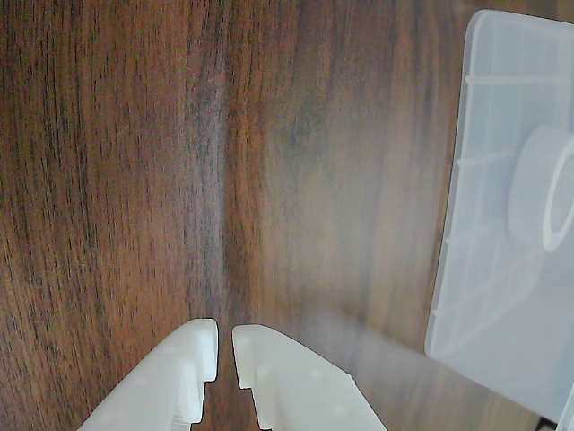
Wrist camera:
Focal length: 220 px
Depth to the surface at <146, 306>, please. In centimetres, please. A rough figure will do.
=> approx. 13 cm
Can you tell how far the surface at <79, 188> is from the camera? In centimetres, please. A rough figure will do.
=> approx. 10 cm
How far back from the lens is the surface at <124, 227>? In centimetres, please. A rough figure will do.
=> approx. 11 cm
